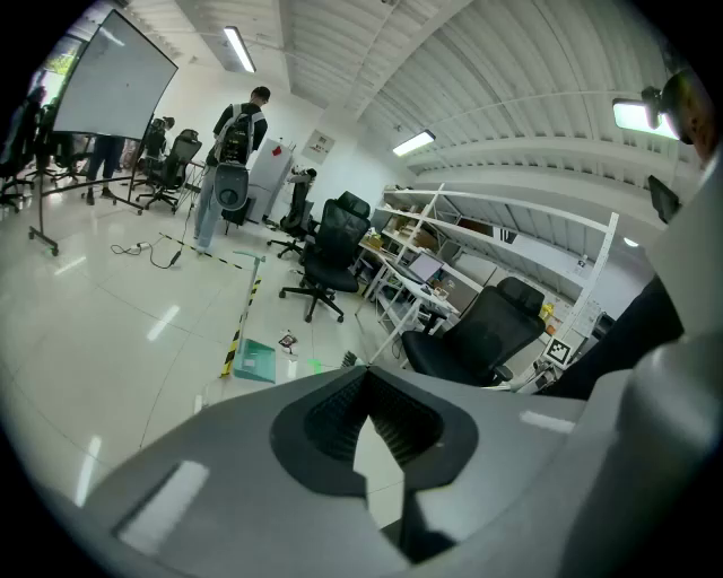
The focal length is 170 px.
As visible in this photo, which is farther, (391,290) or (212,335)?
(391,290)

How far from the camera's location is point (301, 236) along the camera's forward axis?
234.4cm

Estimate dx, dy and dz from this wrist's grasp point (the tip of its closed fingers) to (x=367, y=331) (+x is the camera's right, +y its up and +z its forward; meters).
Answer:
(0.042, -0.438, 1.711)

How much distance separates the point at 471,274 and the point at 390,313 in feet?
7.040

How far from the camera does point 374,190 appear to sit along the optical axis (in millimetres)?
3677

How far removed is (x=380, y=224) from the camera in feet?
8.308

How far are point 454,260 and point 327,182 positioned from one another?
325.2 cm

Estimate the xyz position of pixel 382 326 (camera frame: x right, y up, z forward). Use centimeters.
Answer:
(24.1, -50.7, 209.0)

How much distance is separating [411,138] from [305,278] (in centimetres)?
257.4

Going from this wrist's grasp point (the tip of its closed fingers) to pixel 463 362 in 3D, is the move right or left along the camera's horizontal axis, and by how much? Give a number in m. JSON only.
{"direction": "right", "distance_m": 0.693}

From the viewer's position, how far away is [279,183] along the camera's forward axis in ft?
9.645

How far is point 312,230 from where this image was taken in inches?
90.23

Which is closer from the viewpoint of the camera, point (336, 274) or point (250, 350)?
point (250, 350)

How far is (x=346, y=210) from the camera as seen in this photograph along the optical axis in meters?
1.634

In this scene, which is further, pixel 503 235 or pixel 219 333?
pixel 503 235

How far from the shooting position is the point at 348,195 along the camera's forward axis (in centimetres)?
157.4

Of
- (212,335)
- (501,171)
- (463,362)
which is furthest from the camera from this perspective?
(501,171)

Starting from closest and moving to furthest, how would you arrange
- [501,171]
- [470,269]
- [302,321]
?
[302,321] → [501,171] → [470,269]

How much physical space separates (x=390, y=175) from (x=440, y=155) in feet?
4.388

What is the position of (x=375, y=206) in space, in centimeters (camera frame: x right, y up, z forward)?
(29.7, 191.9, 383.2)

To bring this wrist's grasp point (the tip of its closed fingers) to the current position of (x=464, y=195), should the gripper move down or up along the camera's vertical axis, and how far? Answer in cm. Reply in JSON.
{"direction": "up", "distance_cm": 112.6}

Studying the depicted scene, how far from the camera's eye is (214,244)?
61.63 inches

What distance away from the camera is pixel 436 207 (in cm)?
262.5

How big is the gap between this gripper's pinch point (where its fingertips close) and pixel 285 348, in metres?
1.160

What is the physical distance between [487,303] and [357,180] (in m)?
3.590

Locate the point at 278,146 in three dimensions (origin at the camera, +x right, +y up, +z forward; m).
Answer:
(-1.518, 2.524, 2.361)

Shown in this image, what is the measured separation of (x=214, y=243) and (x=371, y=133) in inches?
149.80
